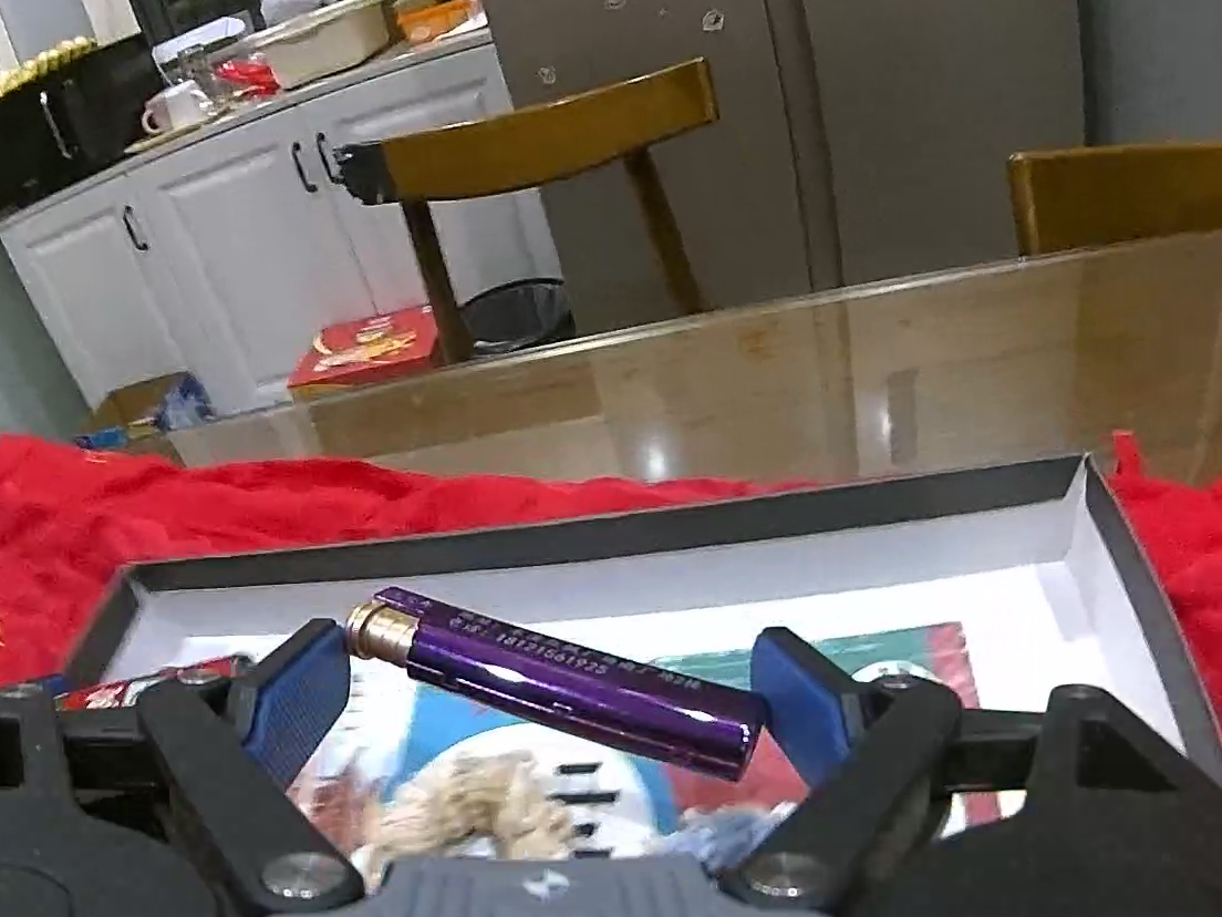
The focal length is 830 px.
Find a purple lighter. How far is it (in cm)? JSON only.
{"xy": [615, 701], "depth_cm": 12.2}
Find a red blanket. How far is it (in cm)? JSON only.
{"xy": [26, 566], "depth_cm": 38.0}
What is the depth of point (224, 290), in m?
1.791
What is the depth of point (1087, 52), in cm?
108.7
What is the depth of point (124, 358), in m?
1.924
